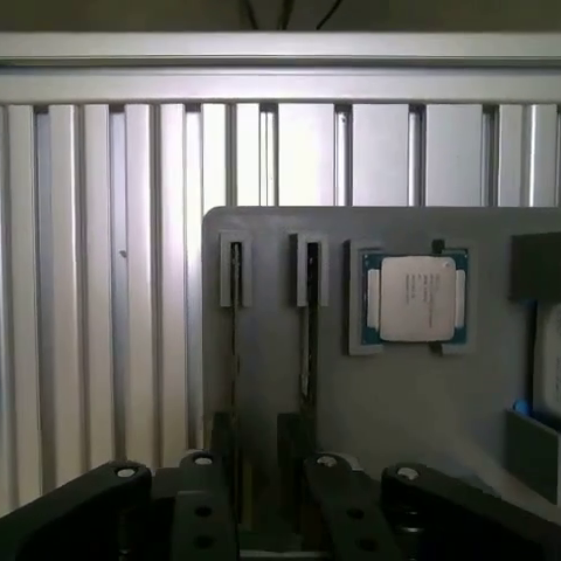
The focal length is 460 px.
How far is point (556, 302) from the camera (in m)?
0.207
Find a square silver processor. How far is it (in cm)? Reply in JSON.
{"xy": [416, 291], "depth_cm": 22.6}
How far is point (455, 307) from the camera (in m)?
0.227
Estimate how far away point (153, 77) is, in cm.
24.3
